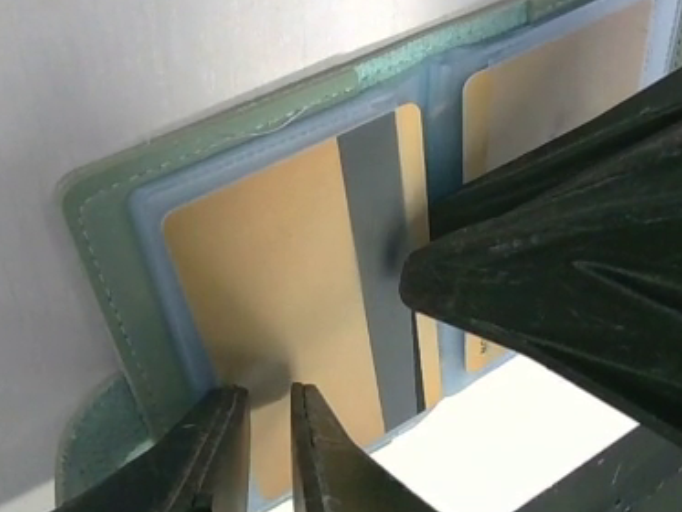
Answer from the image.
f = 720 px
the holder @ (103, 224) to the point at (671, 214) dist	9.6 cm
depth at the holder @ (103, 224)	12.1 cm
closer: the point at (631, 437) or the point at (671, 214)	The point at (671, 214)
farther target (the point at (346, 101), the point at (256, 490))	The point at (256, 490)
